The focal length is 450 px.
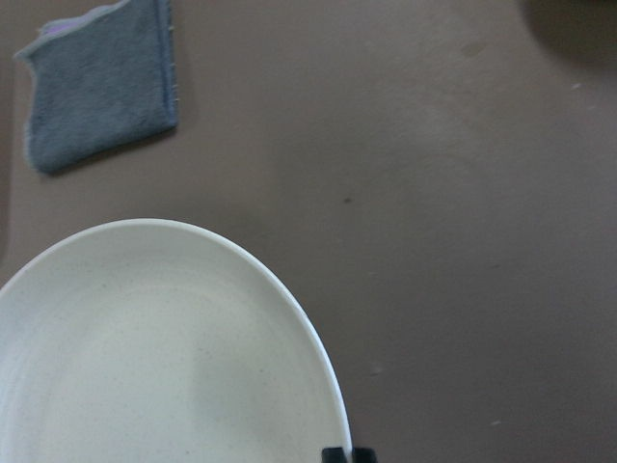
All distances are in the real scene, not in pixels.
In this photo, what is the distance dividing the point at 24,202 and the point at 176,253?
207 mm

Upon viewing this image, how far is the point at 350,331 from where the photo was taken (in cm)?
23.9

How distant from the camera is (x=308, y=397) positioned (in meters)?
0.184

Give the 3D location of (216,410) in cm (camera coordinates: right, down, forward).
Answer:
(-4.2, 8.2, 20.3)

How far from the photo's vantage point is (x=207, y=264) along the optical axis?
0.207m

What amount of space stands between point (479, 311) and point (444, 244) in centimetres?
3.8

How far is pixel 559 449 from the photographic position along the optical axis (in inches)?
7.74

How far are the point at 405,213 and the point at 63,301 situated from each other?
18.0 cm

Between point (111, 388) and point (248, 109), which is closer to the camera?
point (111, 388)

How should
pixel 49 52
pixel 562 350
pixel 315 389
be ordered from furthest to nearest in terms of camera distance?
1. pixel 49 52
2. pixel 562 350
3. pixel 315 389

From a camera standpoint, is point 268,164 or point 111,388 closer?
point 111,388

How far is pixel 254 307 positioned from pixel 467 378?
108mm

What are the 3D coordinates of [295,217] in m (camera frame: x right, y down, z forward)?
(-0.008, -0.007, 0.266)

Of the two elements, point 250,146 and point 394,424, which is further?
point 250,146

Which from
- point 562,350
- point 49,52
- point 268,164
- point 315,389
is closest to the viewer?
point 315,389

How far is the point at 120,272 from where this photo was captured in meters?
0.217

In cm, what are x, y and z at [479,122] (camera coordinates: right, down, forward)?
(9.3, -5.9, 24.4)

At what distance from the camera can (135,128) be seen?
1.007 feet

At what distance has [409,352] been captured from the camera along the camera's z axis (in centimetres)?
22.7

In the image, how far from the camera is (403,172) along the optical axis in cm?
25.1

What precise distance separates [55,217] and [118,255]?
150mm

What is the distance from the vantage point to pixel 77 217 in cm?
32.0

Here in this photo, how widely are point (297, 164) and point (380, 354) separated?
12.2cm
